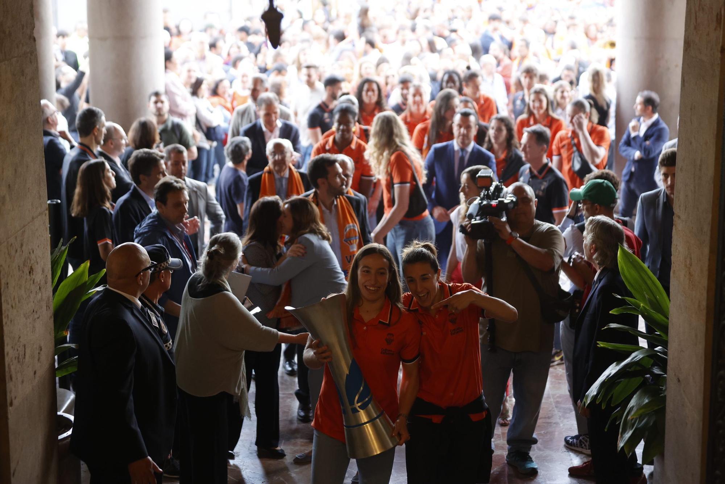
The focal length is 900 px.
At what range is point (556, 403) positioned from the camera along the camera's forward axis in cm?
641

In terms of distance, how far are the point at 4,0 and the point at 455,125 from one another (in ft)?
17.0

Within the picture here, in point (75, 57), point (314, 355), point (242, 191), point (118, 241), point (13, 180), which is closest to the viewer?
point (13, 180)

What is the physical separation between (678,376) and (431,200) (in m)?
4.70

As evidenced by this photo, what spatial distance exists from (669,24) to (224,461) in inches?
312

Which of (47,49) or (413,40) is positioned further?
(413,40)

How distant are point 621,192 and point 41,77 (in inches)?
258

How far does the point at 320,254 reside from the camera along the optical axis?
552cm

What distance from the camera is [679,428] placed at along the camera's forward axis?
361 centimetres

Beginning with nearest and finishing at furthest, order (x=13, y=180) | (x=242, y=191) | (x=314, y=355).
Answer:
1. (x=13, y=180)
2. (x=314, y=355)
3. (x=242, y=191)

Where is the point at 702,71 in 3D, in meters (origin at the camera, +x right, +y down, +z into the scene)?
(1.23, -0.62, 3.23)

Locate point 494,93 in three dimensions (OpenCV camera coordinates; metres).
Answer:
(1.94, -2.17, 13.12)

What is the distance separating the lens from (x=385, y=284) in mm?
4082

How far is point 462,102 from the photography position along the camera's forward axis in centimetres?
980

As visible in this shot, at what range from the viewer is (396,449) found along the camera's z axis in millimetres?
5801

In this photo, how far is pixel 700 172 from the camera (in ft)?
10.6

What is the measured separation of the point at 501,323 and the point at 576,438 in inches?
41.3

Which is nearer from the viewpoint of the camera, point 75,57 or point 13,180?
point 13,180

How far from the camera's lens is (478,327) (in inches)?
179

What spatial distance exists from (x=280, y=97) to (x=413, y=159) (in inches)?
170

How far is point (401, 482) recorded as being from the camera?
17.3 ft

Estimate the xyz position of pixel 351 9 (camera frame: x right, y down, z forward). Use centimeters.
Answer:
(-32, -642, 2473)

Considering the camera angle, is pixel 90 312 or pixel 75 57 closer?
pixel 90 312
